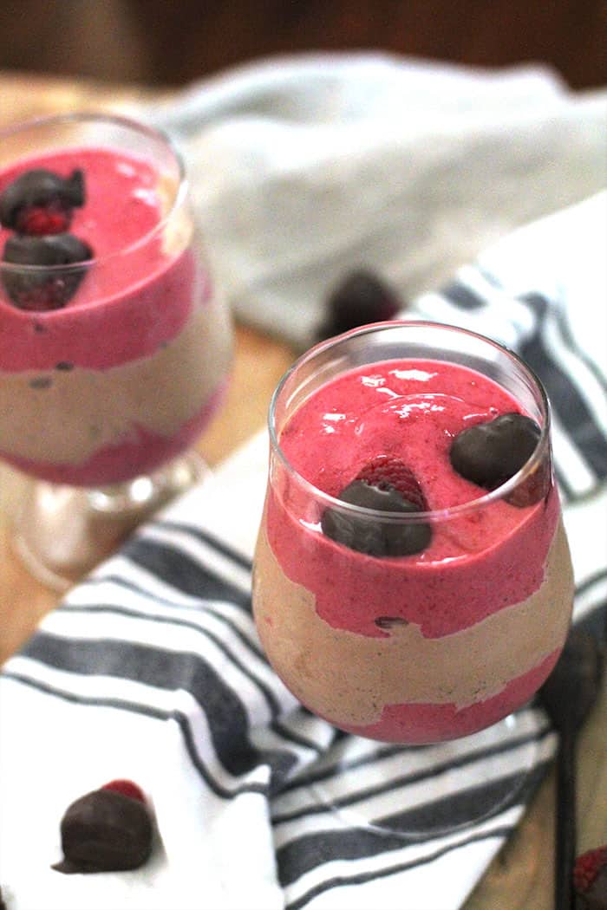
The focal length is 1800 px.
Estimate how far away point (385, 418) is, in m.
0.437
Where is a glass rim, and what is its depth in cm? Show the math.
Location: (428, 512)
Endpoints: (268, 422), (549, 441)
Apparent size = sqrt((549 - 268)^2 + (441 - 422)^2) = 282 px
Real size ≈ 6.4 cm
Depth = focal length * real size / apparent size = 1800 * 6.4 / 282 = 40.9 cm
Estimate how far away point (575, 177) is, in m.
0.642
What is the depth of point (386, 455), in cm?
42.9
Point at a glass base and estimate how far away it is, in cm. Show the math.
Location: (426, 782)
Endpoints: (278, 813), (540, 760)
Apparent size = sqrt((540 - 278)^2 + (813 - 760)^2) = 267 px
Real size ≈ 7.2 cm
Depth = focal length * real size / apparent size = 1800 * 7.2 / 267 = 48.5 cm
